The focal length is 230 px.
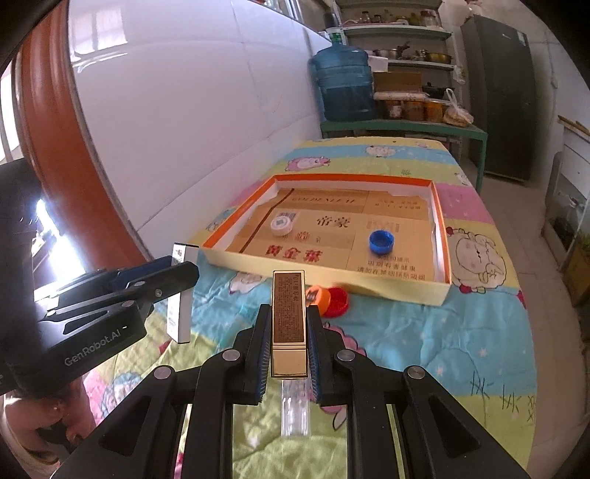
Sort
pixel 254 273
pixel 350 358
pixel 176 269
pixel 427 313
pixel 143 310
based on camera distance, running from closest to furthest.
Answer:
1. pixel 350 358
2. pixel 143 310
3. pixel 176 269
4. pixel 427 313
5. pixel 254 273

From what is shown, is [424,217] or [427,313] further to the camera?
[424,217]

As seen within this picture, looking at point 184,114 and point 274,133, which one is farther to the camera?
point 274,133

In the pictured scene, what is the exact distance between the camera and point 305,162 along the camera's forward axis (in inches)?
22.30

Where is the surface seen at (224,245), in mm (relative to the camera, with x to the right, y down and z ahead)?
(-99, -10, 329)

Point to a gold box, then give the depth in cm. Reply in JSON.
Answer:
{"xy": [288, 317], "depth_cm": 11.4}

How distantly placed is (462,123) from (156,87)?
1.120 meters

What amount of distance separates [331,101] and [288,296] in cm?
110.1

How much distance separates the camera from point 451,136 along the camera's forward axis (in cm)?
140.2

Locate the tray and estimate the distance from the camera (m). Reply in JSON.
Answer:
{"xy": [441, 236], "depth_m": 0.227}

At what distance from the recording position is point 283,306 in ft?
0.386

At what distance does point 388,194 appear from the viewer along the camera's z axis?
0.357 metres

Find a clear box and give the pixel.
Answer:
(294, 413)

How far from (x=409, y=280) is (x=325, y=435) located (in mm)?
147

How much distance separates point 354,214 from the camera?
1.043ft

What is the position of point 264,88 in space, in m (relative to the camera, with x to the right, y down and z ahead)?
(-0.075, -0.466, 0.526)

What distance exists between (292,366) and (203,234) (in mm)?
335

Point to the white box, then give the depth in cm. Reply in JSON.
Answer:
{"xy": [181, 295], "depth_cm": 15.2}

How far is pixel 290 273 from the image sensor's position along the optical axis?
0.128m

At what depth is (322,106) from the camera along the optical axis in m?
0.946

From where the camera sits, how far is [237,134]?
1.535ft
